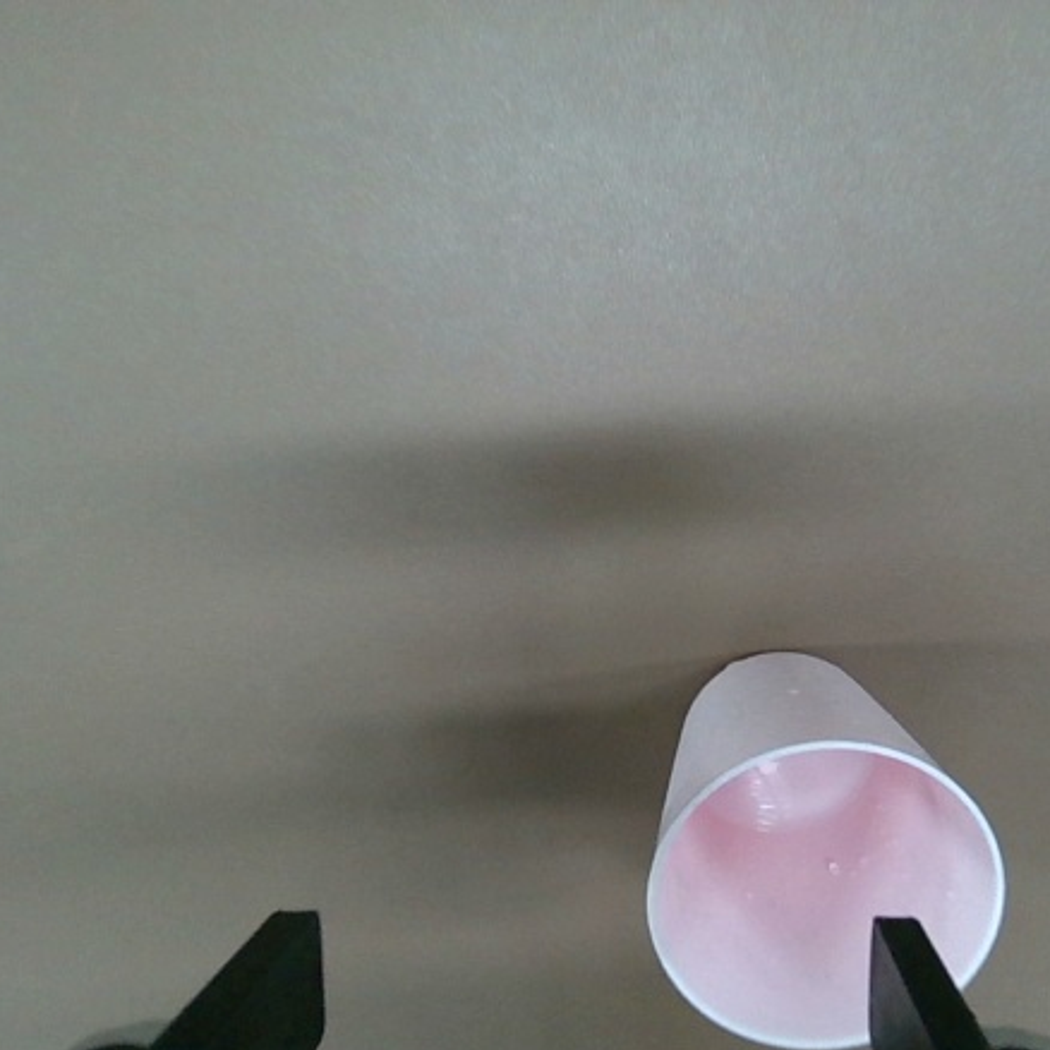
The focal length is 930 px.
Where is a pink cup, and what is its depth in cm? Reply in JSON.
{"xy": [813, 821], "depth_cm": 27.8}
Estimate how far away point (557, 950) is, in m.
0.30
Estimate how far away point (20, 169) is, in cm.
22.6
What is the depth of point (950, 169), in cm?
23.1
